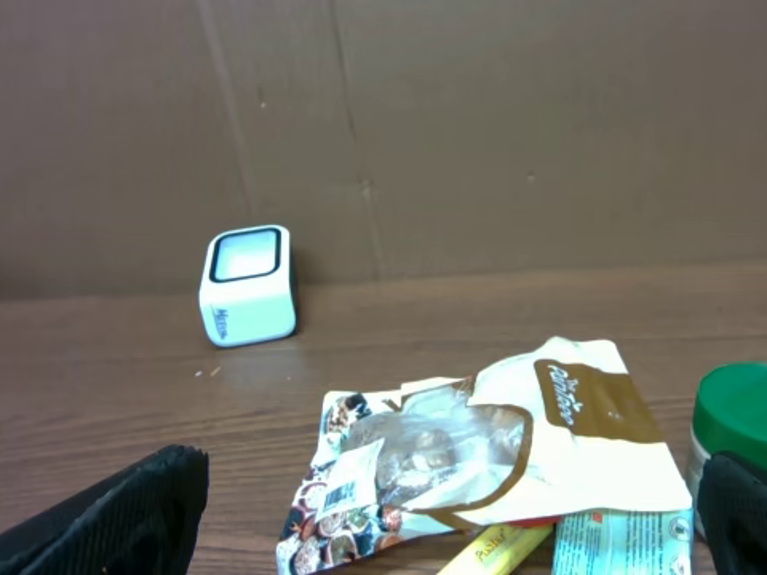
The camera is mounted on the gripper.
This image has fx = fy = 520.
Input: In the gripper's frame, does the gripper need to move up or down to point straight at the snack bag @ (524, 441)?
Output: down
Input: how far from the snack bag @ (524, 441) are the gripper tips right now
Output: 0.189 m
